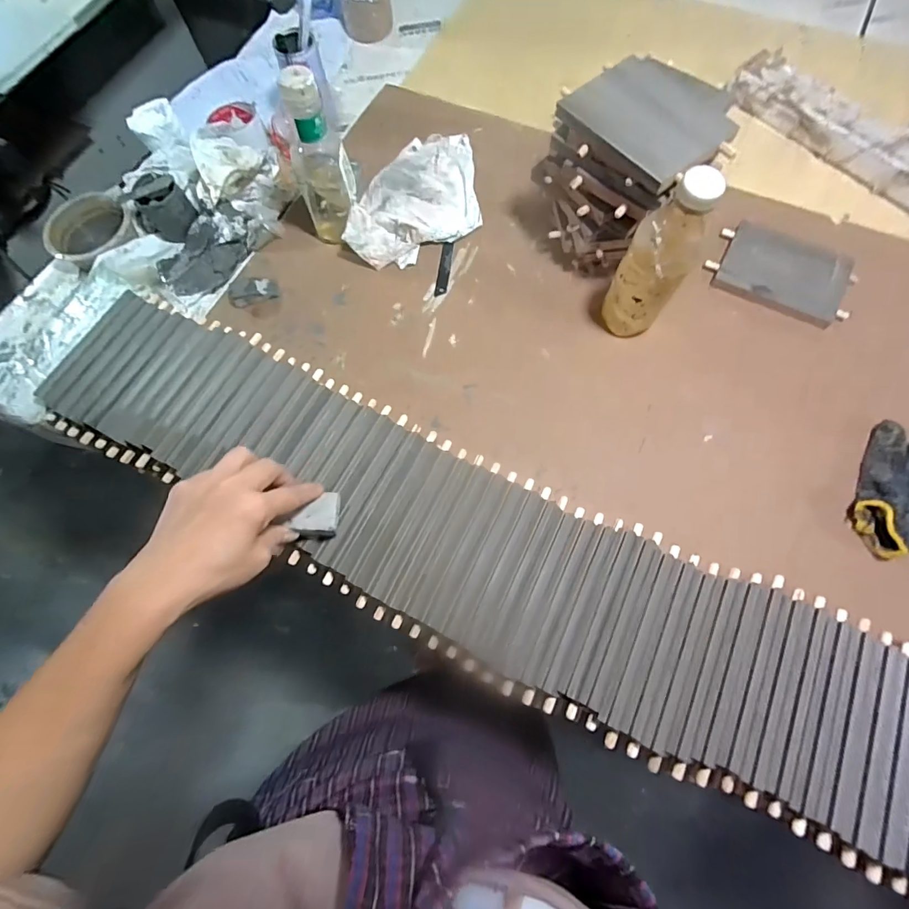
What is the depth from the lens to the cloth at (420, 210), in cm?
65.8
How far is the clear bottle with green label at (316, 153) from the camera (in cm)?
56.9
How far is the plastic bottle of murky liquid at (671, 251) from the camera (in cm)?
50.1
